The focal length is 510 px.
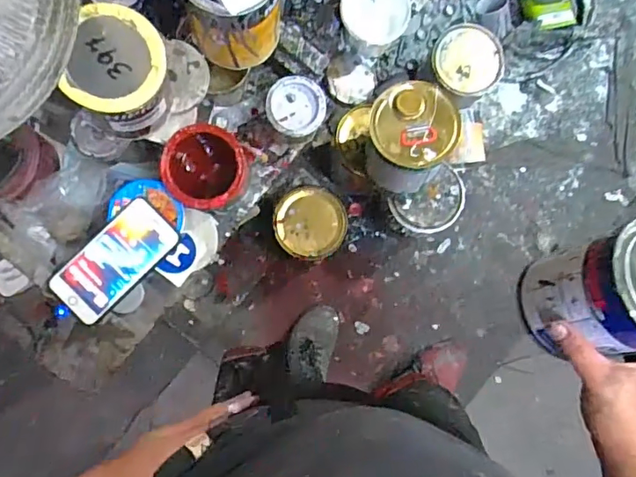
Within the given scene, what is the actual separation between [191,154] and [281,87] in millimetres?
184

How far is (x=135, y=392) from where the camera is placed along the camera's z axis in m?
1.272

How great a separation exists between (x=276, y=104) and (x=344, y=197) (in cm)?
70.4

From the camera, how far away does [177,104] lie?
0.645 meters

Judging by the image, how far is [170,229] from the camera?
642 mm

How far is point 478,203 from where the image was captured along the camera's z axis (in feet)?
4.461

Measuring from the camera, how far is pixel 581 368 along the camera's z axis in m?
0.419

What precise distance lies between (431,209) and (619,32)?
805 mm

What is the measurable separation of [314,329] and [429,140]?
551 millimetres

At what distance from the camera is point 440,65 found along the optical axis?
3.810 ft

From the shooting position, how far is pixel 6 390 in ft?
4.303

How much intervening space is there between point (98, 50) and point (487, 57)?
2.966 feet

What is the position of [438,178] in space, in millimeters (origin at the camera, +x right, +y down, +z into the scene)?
(266, -133, 1130)

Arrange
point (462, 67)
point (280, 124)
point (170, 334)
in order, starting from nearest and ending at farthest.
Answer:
point (280, 124) → point (462, 67) → point (170, 334)

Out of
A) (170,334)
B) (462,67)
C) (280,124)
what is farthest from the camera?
(170,334)

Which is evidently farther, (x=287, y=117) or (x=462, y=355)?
(x=462, y=355)

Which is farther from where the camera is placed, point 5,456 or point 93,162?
point 5,456

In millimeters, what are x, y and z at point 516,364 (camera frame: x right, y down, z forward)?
(510, 324, 1312)

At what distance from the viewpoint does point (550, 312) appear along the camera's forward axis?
44.2cm

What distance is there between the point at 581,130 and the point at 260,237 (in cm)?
89.8

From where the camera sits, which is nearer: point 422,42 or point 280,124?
point 280,124

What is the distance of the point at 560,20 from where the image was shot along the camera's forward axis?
1.315m

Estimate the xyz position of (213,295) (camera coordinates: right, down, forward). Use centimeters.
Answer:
(-27.0, 14.7, 132.3)
